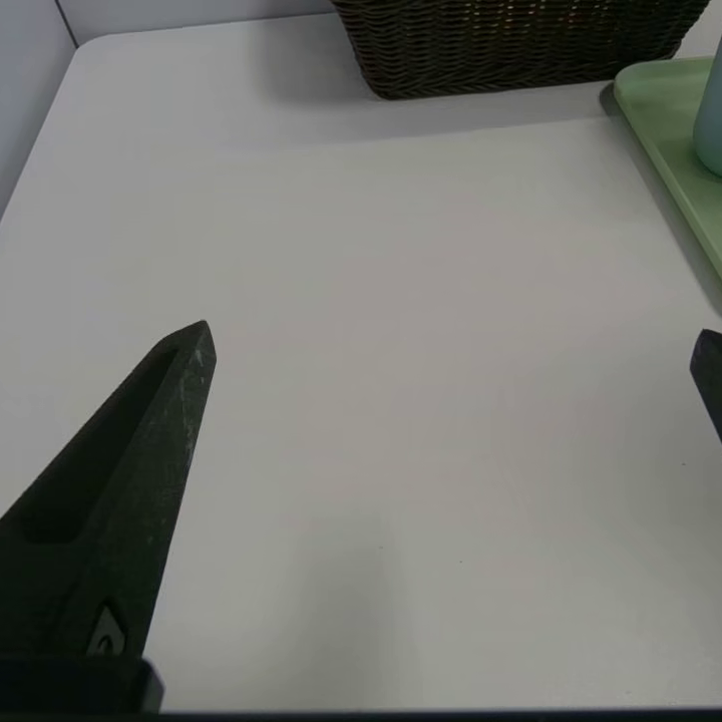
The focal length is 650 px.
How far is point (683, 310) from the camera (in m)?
0.345
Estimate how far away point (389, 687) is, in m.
0.238
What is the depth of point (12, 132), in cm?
47.0
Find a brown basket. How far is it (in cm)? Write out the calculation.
Position in the image: (435, 46)
Endpoints: (354, 49), (675, 49)
Size in the image = 675 − 354 = 321 px
Physical size ≈ 23.9 cm
Depth = focal length × physical size ÷ size in the image = 650 × 23.9 ÷ 321 = 48.4 cm
